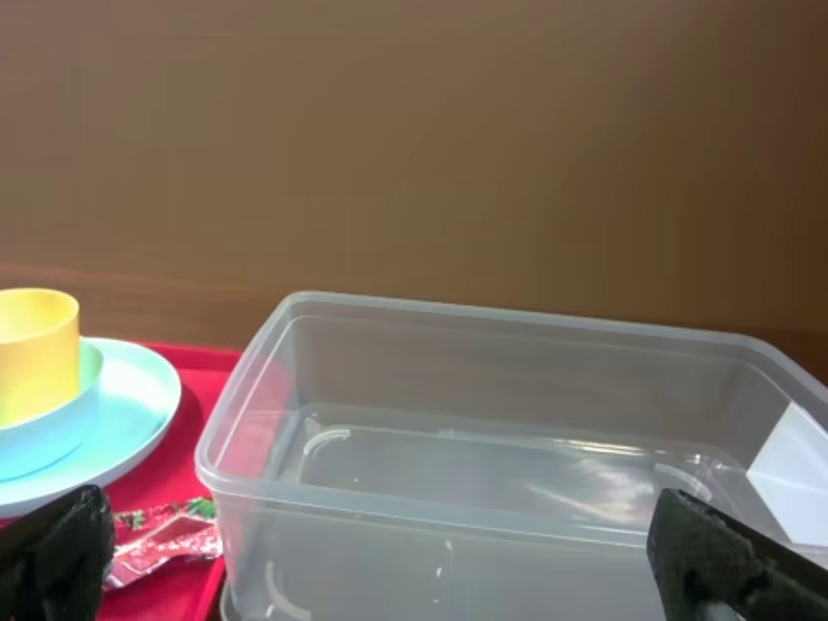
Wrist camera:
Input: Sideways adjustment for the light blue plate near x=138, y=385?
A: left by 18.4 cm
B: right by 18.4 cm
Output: A: left by 18.4 cm
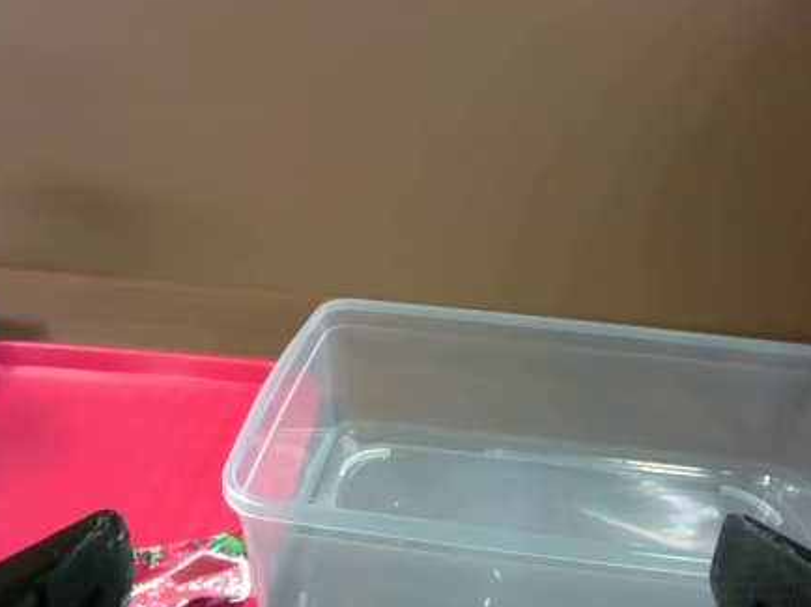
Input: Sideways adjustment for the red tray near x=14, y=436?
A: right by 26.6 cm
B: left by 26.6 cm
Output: B: left by 26.6 cm
